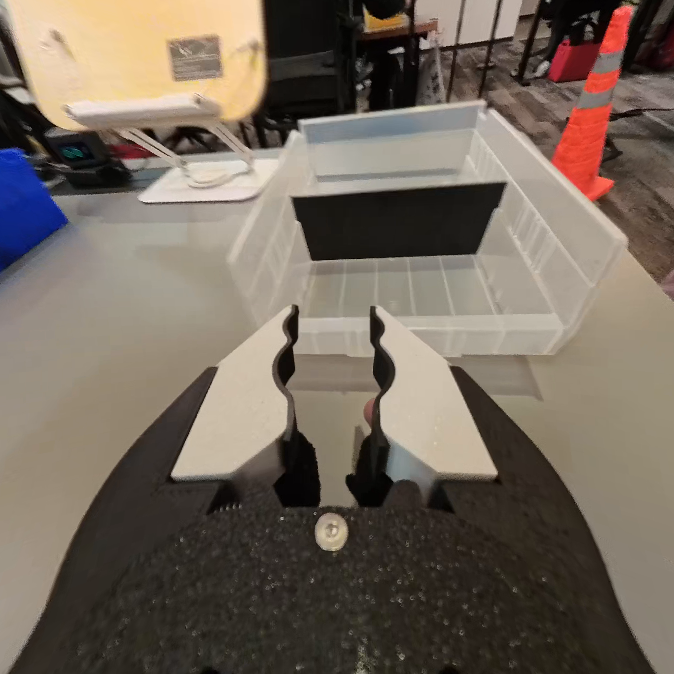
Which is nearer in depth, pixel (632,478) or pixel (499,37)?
pixel (632,478)
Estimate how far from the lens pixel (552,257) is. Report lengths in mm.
190
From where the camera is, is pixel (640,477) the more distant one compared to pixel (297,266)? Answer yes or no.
No
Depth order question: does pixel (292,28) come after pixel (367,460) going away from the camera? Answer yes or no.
Yes
